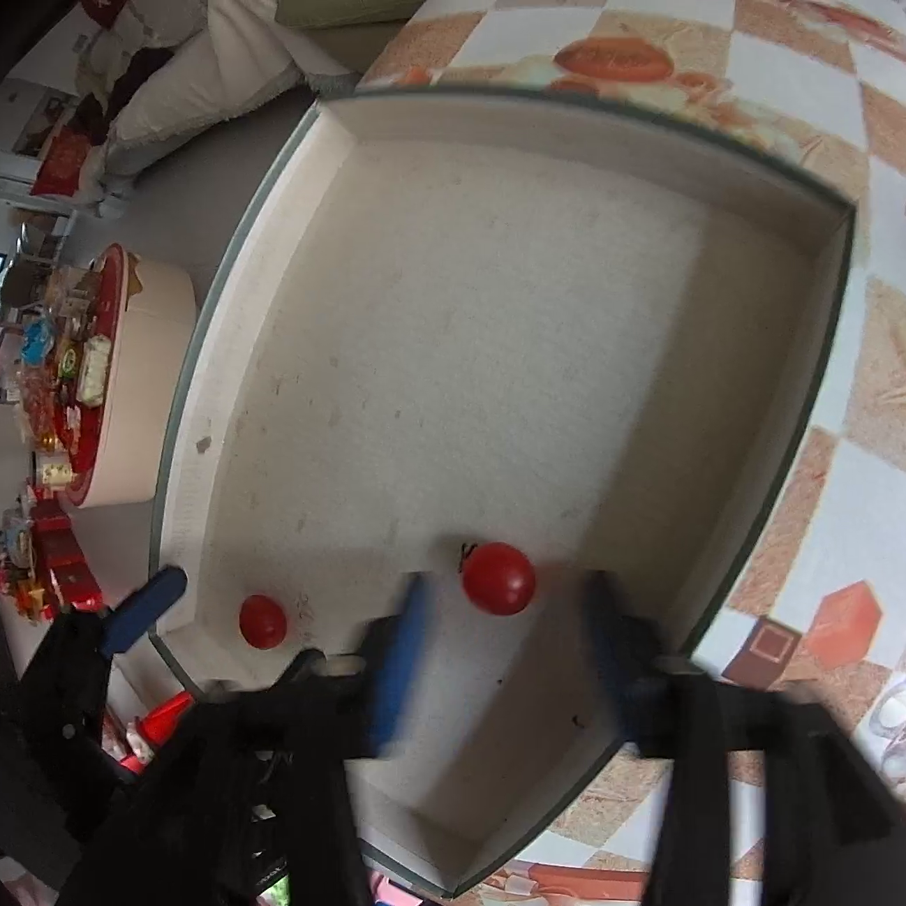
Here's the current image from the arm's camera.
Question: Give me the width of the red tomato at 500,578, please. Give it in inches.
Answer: 0.8 inches

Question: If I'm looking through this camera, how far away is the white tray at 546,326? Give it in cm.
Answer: 12.9 centimeters

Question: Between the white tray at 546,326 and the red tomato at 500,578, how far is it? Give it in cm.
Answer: 7.8 centimeters

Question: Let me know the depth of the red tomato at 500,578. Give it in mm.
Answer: 122 millimeters

